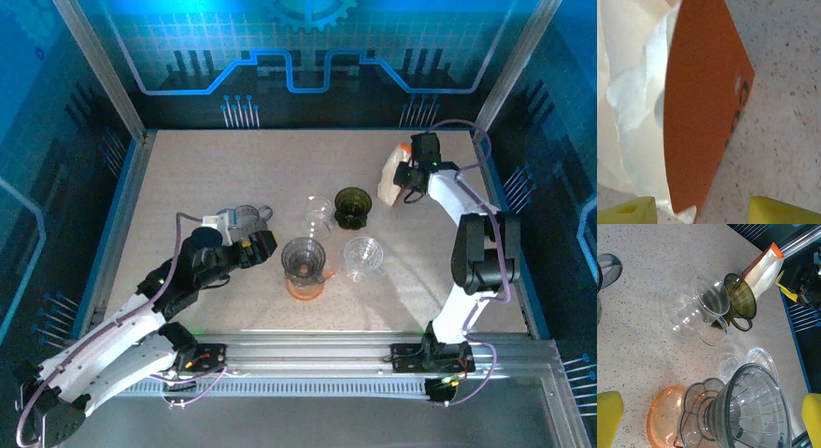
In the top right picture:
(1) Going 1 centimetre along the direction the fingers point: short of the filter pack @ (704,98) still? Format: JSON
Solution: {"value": true}
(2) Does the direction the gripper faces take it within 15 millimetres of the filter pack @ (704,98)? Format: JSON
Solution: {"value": false}
